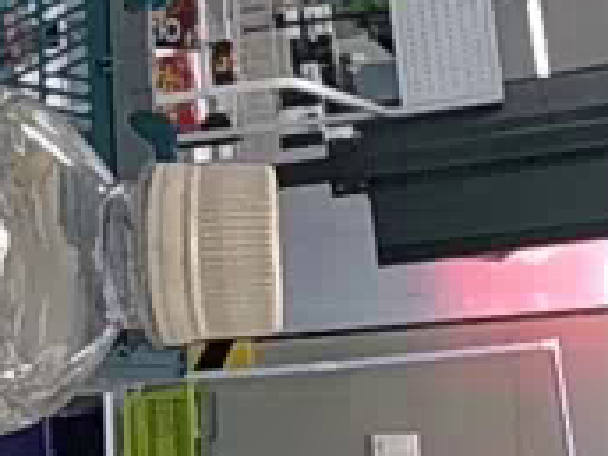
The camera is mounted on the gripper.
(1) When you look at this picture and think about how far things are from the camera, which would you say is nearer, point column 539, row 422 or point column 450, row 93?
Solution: point column 450, row 93
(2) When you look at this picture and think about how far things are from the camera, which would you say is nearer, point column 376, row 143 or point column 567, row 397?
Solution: point column 376, row 143
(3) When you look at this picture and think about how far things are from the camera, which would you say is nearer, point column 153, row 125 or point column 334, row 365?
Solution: point column 153, row 125
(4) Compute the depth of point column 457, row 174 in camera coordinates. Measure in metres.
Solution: 1.5
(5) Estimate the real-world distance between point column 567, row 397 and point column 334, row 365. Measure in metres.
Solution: 0.6
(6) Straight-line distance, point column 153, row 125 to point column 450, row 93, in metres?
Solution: 1.1
